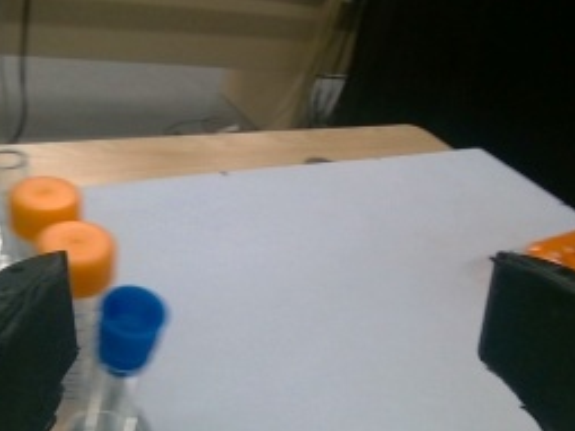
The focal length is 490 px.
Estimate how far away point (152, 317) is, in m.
0.118
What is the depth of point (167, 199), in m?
0.385
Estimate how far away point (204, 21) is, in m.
1.556
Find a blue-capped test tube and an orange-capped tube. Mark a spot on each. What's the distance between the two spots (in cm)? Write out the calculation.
Blue-capped test tube: pixel (134, 308), depth ~ 12.0 cm
Orange-capped tube: pixel (43, 195), depth ~ 14.1 cm
Difference across the image ~ 4.3 cm
Depth difference = 14.1 - 12.0 = 2.1 cm
Straight-line distance = sqrt(difference across the image**2 + depth difference**2) = sqrt(4.3**2 + 2.1**2) = 4.8 cm
